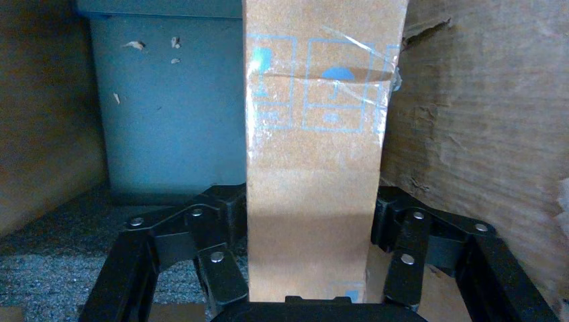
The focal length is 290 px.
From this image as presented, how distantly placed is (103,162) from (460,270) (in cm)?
33.1

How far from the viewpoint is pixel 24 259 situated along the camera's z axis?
20.2cm

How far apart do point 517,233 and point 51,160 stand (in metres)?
0.331

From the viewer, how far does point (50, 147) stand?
0.841ft

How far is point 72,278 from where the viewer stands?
0.207 metres

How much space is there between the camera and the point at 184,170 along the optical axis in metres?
0.292

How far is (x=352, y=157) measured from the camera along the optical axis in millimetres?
117

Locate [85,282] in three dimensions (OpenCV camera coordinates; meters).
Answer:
(-0.144, 0.085, 0.208)

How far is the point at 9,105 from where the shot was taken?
220 mm

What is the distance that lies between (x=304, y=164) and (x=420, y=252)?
5.1 cm

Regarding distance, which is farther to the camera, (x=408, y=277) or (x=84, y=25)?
(x=84, y=25)

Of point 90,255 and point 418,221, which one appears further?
point 90,255

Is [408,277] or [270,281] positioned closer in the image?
[408,277]

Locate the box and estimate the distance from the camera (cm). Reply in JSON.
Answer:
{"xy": [316, 168], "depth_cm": 11.8}

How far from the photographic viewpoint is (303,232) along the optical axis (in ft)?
0.404

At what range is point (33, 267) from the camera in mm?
203

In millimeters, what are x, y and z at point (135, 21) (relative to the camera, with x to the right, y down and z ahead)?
(-129, -122, 247)

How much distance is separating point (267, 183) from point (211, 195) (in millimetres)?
27
